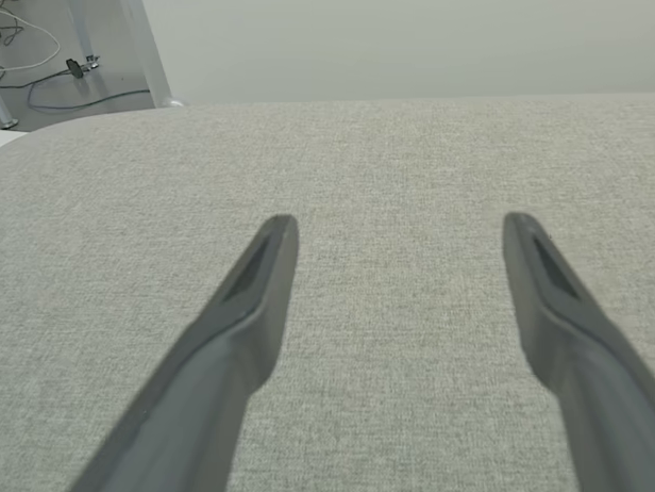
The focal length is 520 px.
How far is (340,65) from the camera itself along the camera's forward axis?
622 millimetres

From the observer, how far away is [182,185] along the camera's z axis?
0.32 meters

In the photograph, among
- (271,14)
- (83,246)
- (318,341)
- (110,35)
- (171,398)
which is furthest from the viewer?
(110,35)

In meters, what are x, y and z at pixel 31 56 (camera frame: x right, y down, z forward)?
(-0.920, -0.591, 1.640)

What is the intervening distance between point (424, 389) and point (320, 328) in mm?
51

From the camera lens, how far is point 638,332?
0.20 m

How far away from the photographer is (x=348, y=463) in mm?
183

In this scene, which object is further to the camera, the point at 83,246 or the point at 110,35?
the point at 110,35

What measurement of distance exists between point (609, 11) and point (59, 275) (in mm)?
572

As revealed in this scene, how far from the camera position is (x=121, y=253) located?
28.0cm

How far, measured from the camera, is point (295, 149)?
0.34 metres

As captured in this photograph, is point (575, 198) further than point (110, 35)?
No

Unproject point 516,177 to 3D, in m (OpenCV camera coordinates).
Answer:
(0.108, -0.039, 0.285)

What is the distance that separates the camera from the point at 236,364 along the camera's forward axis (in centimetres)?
7.6

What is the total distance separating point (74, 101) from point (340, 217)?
4.279ft

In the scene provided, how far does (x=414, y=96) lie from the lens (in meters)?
0.63

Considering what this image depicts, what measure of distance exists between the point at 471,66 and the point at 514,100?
0.782 ft

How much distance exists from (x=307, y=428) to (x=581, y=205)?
177mm

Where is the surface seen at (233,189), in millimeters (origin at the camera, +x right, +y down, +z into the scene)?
(-55, -34, 312)

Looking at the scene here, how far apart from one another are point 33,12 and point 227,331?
2.39m

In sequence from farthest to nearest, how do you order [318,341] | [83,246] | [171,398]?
[83,246]
[318,341]
[171,398]

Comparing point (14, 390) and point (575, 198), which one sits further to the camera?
point (575, 198)

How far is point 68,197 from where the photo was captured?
33.4 centimetres
